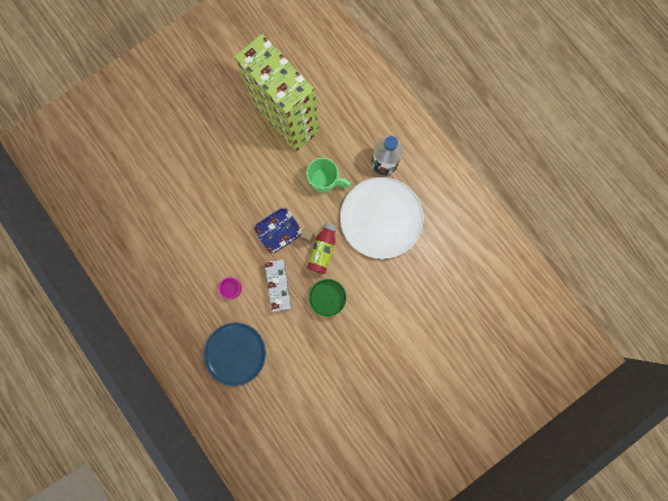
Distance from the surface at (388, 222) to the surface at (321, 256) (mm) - 193 mm
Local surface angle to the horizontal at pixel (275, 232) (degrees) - 0 deg
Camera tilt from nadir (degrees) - 7 deg
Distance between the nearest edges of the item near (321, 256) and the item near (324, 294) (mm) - 12 mm
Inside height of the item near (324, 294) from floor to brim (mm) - 28 mm
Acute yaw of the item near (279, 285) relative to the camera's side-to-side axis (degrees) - 80 deg
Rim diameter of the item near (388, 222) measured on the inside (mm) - 202 mm
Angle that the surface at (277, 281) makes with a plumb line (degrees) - 90 deg
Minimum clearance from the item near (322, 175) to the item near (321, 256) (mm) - 78 mm
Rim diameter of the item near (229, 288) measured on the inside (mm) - 45 mm
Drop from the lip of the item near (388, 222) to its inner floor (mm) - 15 mm
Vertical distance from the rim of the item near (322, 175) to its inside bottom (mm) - 60 mm
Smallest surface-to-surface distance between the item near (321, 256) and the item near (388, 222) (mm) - 12 mm
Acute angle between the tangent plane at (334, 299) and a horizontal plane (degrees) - 1 deg
